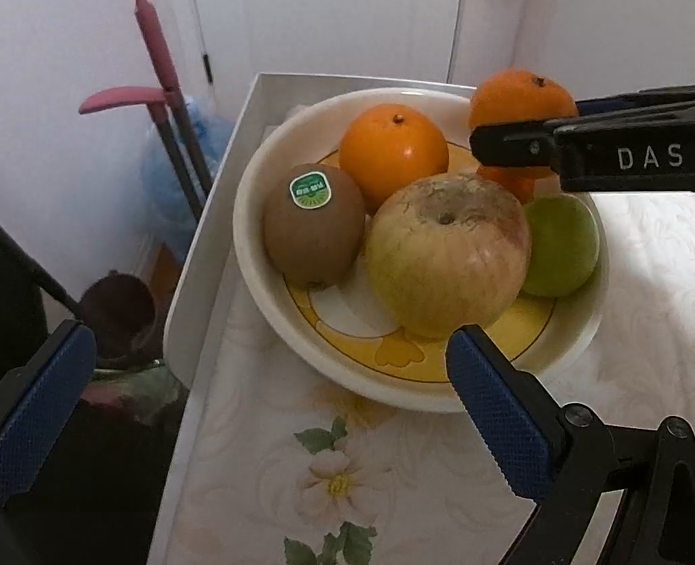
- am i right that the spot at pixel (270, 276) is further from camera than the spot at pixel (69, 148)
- No.
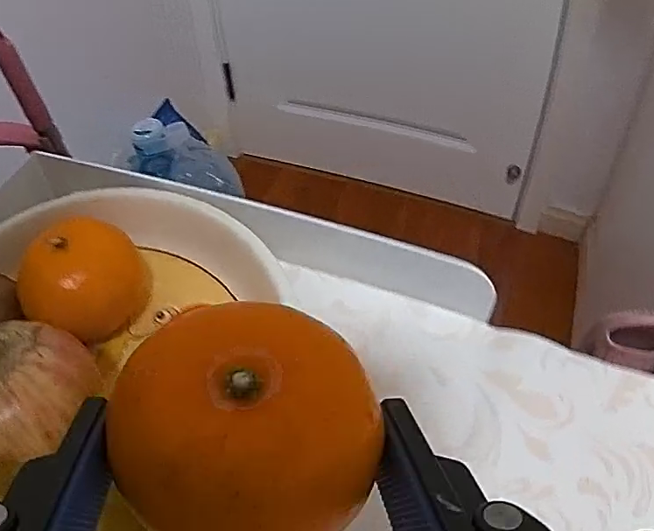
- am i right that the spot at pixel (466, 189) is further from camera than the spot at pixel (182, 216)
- Yes.
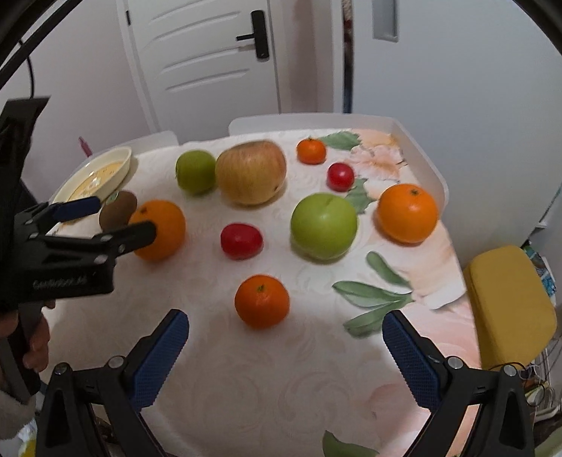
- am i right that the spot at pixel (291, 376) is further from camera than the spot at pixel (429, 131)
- No.
